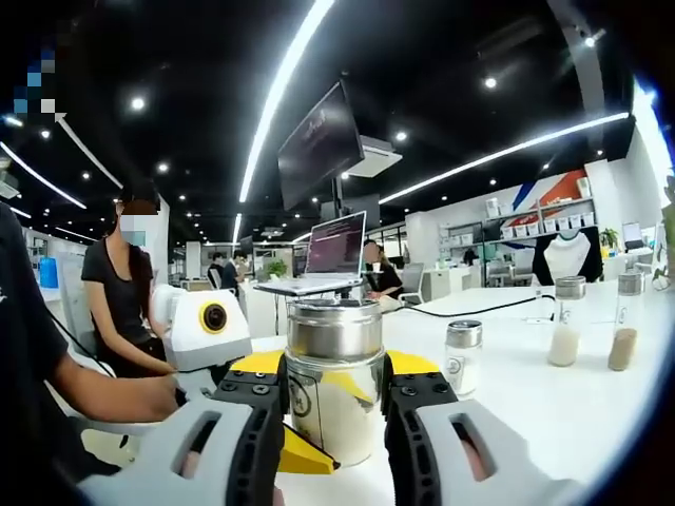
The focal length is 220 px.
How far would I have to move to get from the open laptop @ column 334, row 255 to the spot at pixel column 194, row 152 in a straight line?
3.60 meters
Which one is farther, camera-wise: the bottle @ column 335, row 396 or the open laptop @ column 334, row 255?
the open laptop
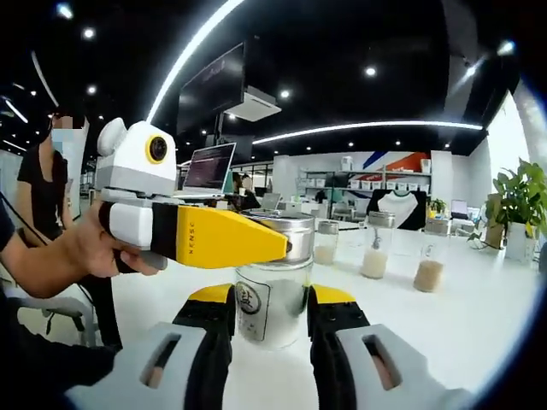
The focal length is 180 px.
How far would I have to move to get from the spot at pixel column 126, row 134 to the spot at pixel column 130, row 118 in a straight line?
5.37 meters
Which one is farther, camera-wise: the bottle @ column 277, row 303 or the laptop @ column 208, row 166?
the laptop
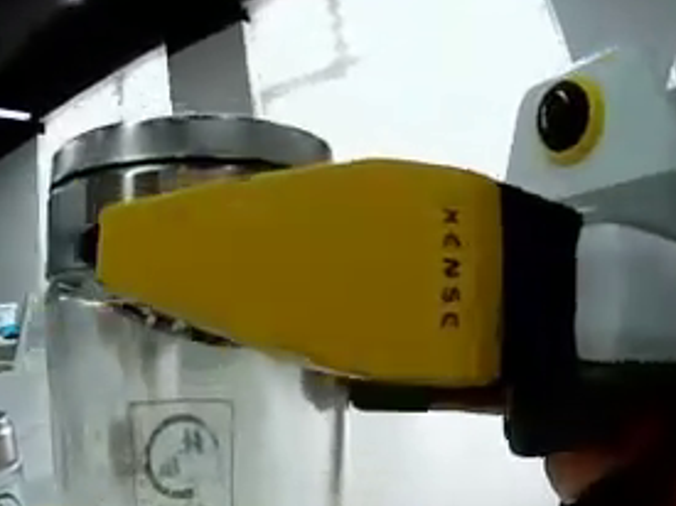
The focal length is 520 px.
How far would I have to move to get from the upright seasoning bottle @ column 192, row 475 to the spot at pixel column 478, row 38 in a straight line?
2.58 meters
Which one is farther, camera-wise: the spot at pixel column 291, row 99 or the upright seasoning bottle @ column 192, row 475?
the spot at pixel column 291, row 99
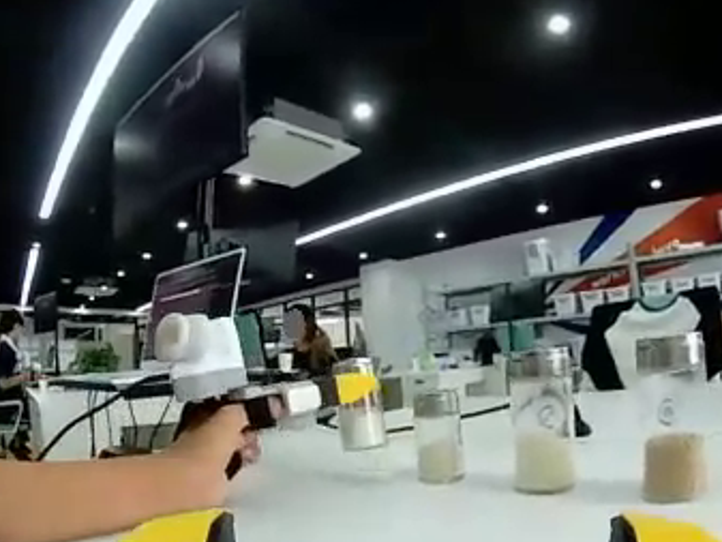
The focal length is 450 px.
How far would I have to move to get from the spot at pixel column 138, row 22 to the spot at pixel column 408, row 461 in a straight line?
2.31 meters
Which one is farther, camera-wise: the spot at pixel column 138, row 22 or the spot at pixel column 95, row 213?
the spot at pixel column 95, row 213
